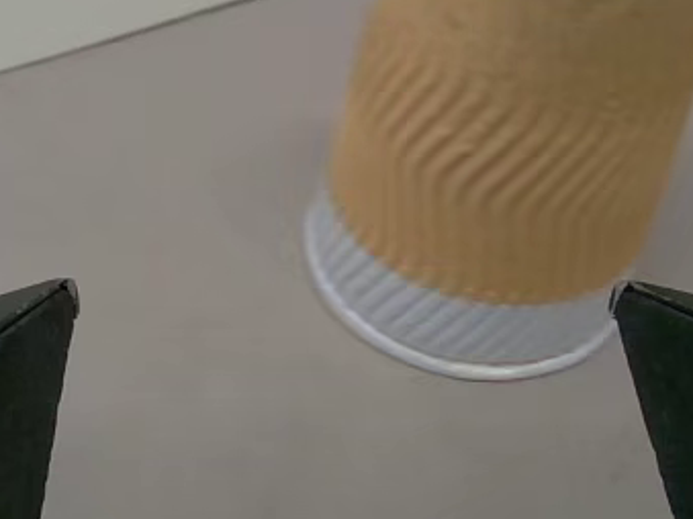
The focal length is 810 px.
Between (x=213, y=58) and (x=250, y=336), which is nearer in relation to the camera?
(x=250, y=336)

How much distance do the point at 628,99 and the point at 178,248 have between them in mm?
93

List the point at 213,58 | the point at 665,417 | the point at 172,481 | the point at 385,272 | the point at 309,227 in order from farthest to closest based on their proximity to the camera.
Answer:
the point at 213,58, the point at 309,227, the point at 385,272, the point at 172,481, the point at 665,417

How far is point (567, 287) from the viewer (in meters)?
0.151

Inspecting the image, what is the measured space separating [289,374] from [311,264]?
0.030 meters

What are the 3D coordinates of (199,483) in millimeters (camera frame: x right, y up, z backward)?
(-24, -37, -131)

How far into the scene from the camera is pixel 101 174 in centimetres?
18.4

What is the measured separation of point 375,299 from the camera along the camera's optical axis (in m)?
0.160

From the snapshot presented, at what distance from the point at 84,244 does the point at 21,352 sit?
3.57 inches

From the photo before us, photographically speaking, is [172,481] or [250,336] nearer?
[172,481]

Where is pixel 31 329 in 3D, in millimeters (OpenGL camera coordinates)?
(-34, -8, -84)

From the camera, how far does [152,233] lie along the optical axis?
17.3cm

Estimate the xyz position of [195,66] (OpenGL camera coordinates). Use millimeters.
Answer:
(-41, 53, -219)

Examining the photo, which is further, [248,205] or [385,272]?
[248,205]

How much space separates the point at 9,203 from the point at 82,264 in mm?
26

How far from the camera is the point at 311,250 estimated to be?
0.175 meters

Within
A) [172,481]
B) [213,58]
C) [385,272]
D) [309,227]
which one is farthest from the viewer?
[213,58]

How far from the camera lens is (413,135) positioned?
0.135 meters

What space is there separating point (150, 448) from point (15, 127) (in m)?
0.099

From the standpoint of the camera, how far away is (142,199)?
17.9 cm

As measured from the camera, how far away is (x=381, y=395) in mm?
150

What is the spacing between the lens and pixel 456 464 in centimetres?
14.2

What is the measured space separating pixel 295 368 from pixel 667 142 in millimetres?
76
